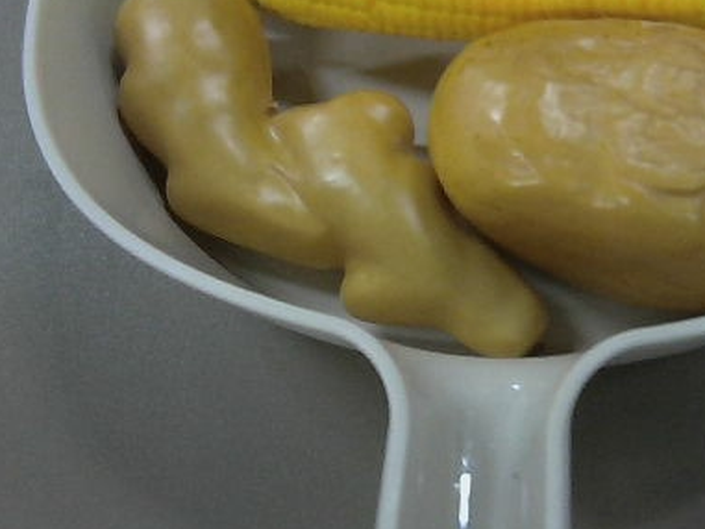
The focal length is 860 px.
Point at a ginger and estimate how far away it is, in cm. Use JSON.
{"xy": [322, 184], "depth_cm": 19.2}
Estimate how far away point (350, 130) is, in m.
0.20
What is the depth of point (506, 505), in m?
0.15
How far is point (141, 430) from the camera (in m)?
0.21
